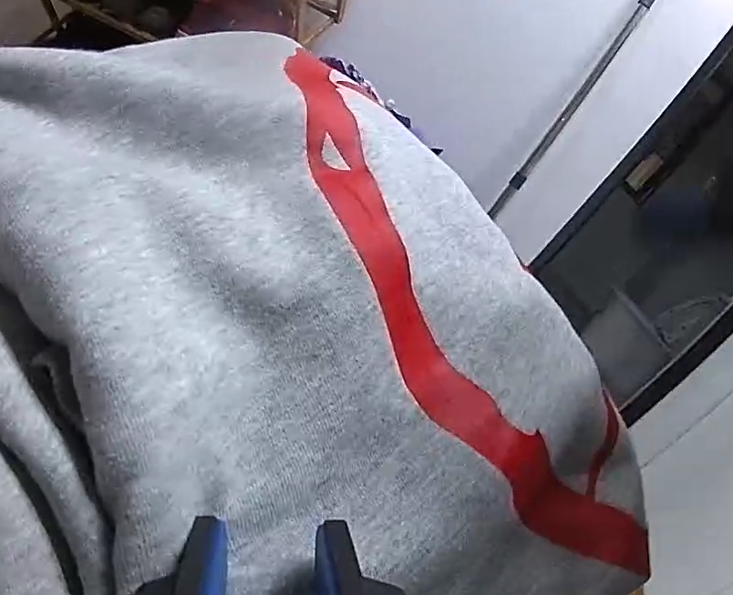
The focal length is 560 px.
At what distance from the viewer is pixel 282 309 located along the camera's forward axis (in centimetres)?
12.6

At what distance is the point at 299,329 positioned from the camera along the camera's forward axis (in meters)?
0.127

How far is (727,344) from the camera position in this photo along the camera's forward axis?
1814mm

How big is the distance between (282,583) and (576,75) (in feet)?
3.338

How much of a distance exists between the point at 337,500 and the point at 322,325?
40 millimetres

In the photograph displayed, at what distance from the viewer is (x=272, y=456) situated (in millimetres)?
113

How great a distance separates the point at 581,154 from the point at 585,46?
0.202 metres

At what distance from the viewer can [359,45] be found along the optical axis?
96.8 cm

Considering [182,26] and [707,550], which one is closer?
[182,26]

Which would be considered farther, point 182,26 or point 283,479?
point 182,26

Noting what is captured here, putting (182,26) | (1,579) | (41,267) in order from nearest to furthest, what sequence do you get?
(1,579) → (41,267) → (182,26)

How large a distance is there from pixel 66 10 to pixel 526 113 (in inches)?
37.75

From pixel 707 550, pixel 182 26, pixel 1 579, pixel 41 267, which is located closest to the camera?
pixel 1 579

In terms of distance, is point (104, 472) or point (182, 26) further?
point (182, 26)

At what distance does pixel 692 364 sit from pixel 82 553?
232.7 cm

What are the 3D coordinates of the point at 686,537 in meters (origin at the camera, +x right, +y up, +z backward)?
(1.078, -0.697, -1.484)

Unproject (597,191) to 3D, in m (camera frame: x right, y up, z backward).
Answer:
(0.434, 0.209, -0.978)

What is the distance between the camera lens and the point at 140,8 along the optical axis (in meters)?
0.849

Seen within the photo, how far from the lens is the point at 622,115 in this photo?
918 mm

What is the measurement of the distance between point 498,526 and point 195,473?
0.266ft

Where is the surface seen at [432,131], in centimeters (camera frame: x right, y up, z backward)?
(12.7, 30.5, -99.7)

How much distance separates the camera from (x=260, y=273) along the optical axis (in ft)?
0.412

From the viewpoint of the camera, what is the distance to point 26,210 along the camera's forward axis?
104 millimetres
